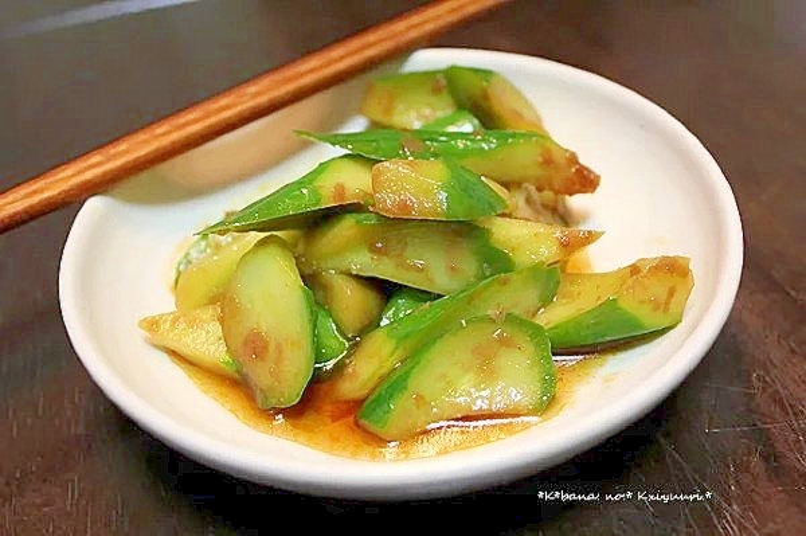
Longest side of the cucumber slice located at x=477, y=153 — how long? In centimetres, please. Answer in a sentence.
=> The true length of the cucumber slice located at x=477, y=153, not its pixel size, is 7 centimetres.
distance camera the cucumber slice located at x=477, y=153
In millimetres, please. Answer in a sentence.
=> From the lens, the cucumber slice located at x=477, y=153 is about 372 millimetres away.
